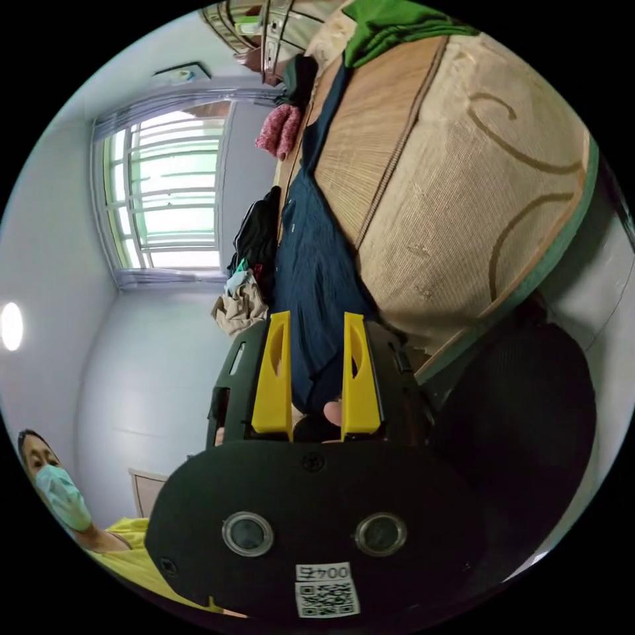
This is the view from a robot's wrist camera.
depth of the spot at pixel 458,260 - 5.3 in
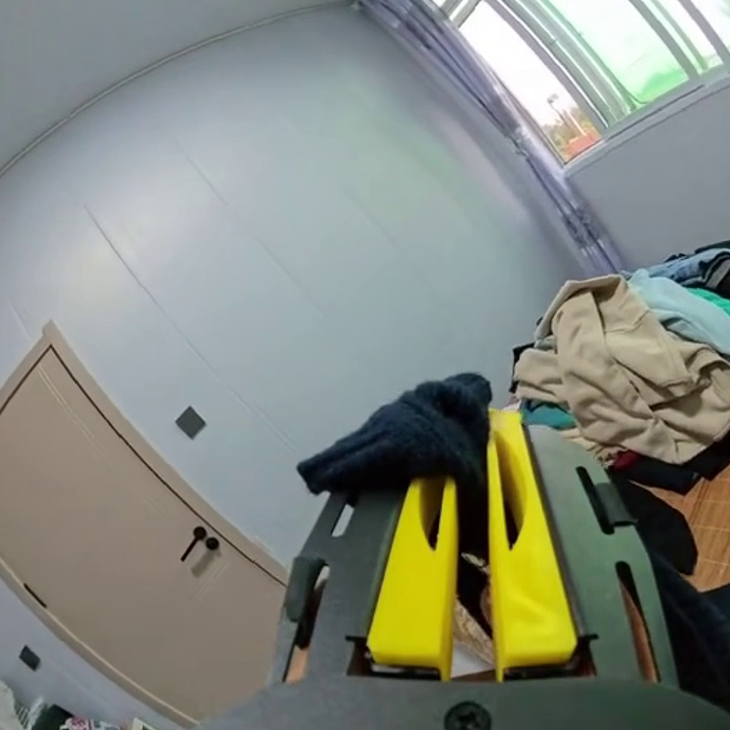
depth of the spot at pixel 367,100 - 91.0 in
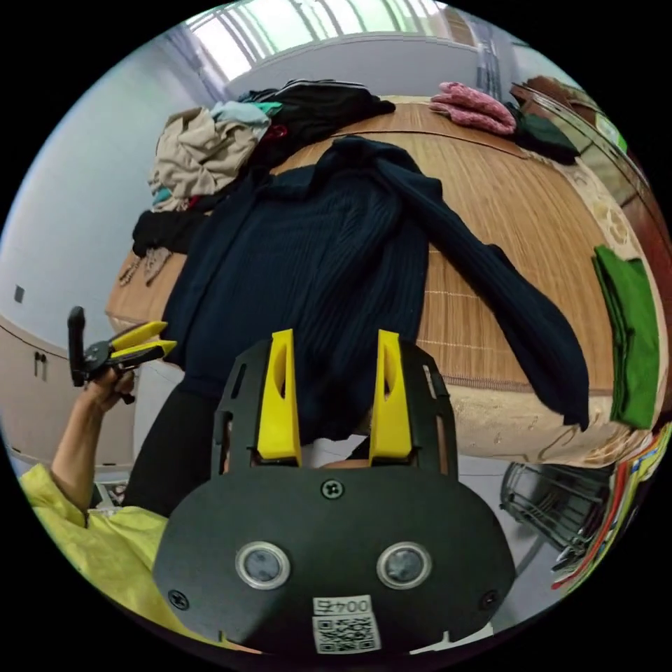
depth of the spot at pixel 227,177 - 17.9 in
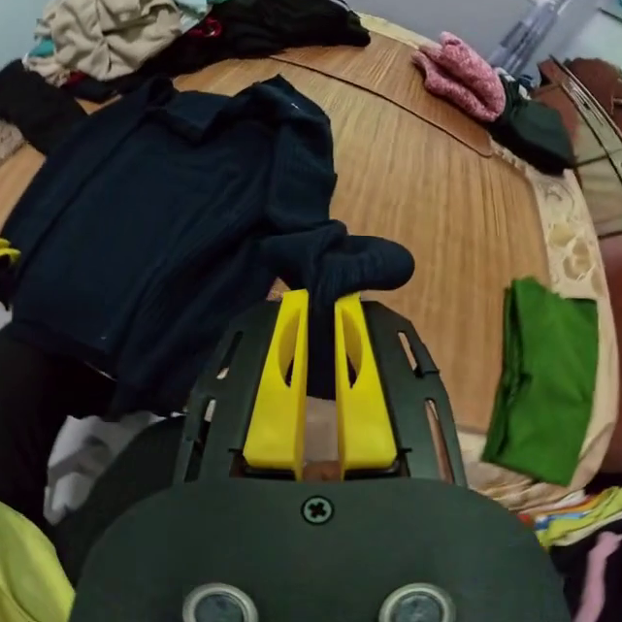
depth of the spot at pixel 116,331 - 12.3 in
